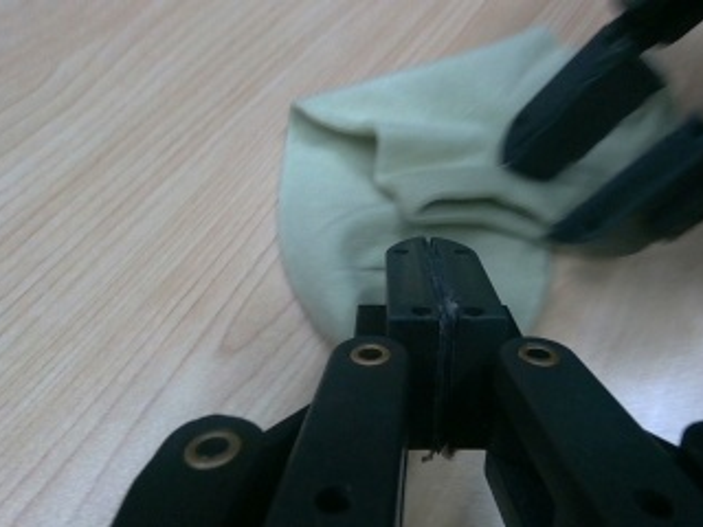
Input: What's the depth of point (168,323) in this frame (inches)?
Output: Around 5.0 in.
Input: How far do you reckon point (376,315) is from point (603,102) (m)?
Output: 0.073 m or so.
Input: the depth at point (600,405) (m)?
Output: Roughly 0.058 m from the viewpoint.
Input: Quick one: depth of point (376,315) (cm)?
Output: I'd estimate 8.6 cm.
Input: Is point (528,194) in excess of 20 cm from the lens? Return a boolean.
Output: false
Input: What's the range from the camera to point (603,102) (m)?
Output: It's 0.105 m away.
